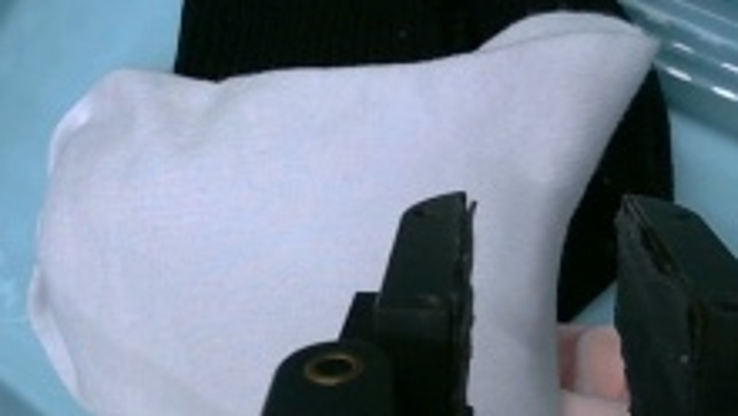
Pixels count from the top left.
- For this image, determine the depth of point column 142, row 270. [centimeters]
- 16.3 centimeters, roughly.
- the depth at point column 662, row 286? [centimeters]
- I'd estimate 7.9 centimeters.
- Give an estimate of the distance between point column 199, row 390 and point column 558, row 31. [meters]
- It comes to 0.103 meters.
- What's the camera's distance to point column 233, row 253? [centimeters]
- 15.3 centimeters.
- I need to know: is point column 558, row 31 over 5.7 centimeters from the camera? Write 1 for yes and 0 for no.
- 1
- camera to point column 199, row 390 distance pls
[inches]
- Roughly 6.2 inches.
